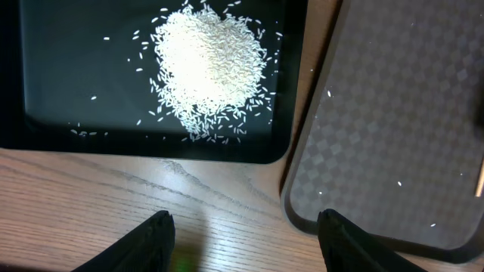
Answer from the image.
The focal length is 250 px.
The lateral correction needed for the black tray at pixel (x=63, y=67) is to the left.
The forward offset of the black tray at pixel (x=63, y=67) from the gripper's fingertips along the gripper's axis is 17.1 cm.
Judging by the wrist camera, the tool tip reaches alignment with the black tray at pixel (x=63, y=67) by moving up.
